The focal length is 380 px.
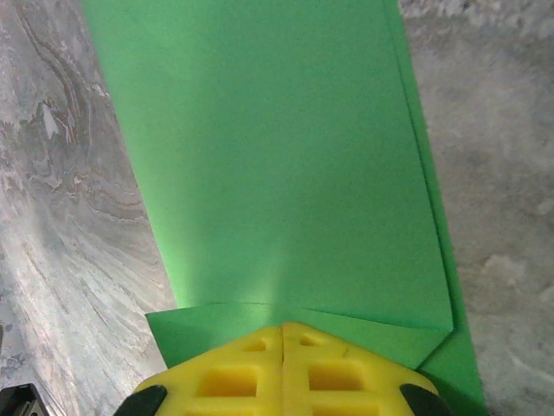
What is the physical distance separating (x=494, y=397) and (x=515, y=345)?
1.1 cm

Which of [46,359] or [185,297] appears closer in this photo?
[185,297]

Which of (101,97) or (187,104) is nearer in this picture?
(187,104)

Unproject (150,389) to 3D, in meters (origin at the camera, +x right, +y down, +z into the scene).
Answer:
(-0.021, 0.030, 0.063)

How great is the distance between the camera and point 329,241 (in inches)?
3.03

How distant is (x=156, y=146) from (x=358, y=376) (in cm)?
8.8

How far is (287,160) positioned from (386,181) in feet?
0.077

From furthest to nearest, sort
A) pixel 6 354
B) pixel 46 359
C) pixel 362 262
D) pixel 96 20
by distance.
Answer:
pixel 6 354
pixel 46 359
pixel 96 20
pixel 362 262

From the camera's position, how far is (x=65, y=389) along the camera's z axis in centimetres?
42.3

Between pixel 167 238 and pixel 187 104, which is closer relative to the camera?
pixel 187 104

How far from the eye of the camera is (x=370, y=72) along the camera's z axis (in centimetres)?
6.0

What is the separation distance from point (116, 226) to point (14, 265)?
391mm

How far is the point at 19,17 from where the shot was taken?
0.606 ft

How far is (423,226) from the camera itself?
0.061 m

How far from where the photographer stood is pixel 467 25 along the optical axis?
49mm

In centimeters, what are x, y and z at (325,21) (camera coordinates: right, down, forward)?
(0.8, -3.2, 6.3)

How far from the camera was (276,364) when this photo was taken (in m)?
0.071

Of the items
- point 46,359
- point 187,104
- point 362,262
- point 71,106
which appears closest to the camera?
point 362,262

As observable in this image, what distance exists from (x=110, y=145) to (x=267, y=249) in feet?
0.288

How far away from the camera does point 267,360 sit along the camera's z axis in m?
0.073

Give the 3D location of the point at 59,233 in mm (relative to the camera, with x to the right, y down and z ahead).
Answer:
(-141, 16, 245)

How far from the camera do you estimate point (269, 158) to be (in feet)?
0.272

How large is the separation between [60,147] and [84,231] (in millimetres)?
45
